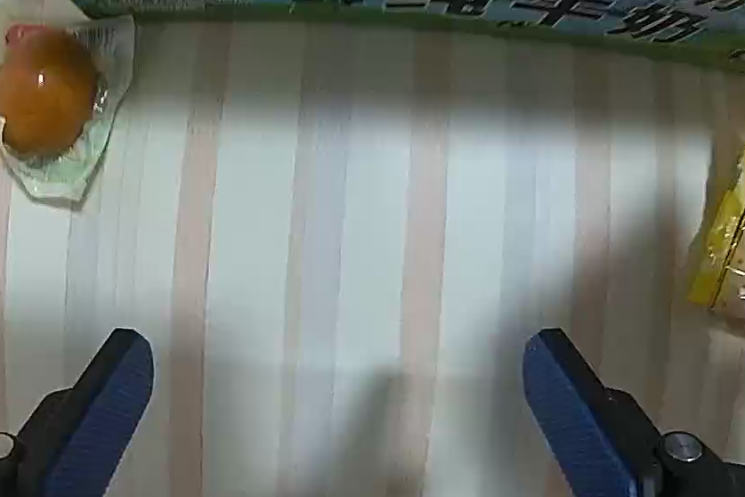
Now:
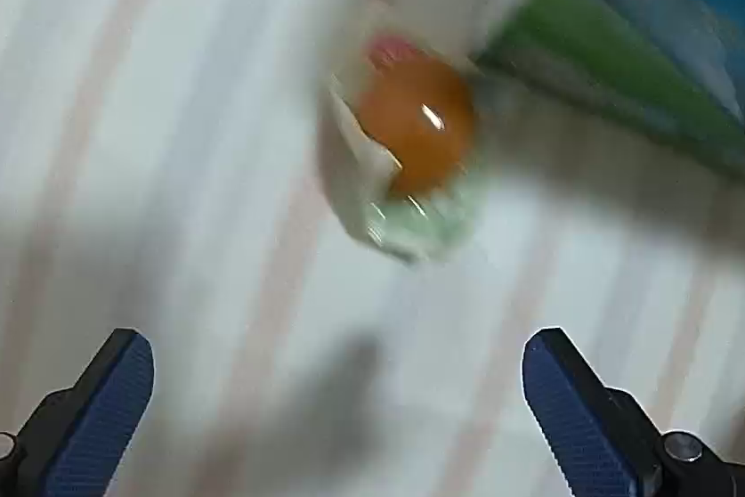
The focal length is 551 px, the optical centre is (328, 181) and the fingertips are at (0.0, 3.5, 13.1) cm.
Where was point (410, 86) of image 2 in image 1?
[28, 63]
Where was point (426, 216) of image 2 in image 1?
[71, 163]
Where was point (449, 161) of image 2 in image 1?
[67, 109]
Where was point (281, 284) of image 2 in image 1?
out of view
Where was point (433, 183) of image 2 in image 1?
[76, 132]
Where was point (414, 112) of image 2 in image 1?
[21, 79]
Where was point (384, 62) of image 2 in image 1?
[6, 49]
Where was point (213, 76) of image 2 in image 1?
out of view
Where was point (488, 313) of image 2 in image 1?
[156, 236]
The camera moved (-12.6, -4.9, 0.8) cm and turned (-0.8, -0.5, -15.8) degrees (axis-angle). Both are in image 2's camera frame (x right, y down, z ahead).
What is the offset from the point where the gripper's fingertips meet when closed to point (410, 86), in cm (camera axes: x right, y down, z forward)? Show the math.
Match in image 1: (28, 63)
Lens distortion: too large to triangulate
Estimated depth: about 18.1 cm
Right of the camera = (x - centre x) * depth / focal length = (410 - 328) * 18.1 / 551 = 2.7 cm
Down from the camera = (y - centre y) * depth / focal length = (86 - 181) * 18.1 / 551 = -3.1 cm
From the fingertips = (right, down, depth) - fingertips = (2.7, -3.1, 18.1) - (0.0, 3.5, 13.1) = (2.7, -6.6, 5.0) cm
Between the fingers? no
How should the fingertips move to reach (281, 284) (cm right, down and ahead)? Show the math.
Match in image 1: out of view, so can't triangulate
Estimated depth: about 19.1 cm
Right of the camera = (x - centre x) * depth / focal length = (281 - 328) * 19.1 / 551 = -1.6 cm
Down from the camera = (y - centre y) * depth / focal length = (284 - 181) * 19.1 / 551 = 3.6 cm
From the fingertips = (right, down, depth) - fingertips = (-1.6, 3.6, 19.1) - (0.0, 3.5, 13.1) = (-1.6, 0.1, 6.0) cm
Between the fingers? no
